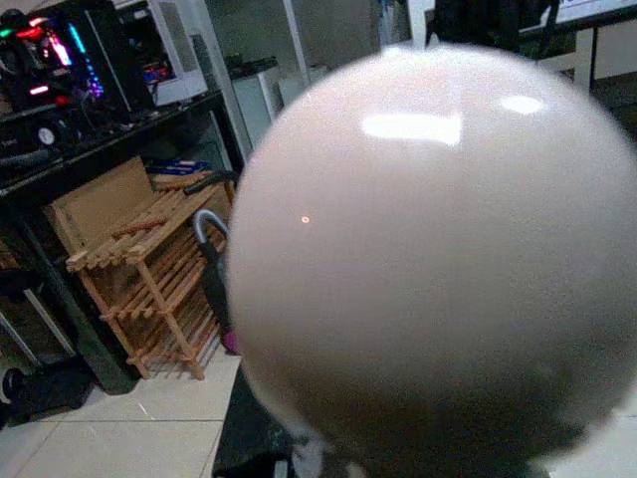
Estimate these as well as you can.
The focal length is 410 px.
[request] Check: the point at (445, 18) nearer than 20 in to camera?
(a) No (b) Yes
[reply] a
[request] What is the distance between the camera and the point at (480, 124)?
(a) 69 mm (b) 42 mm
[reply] a
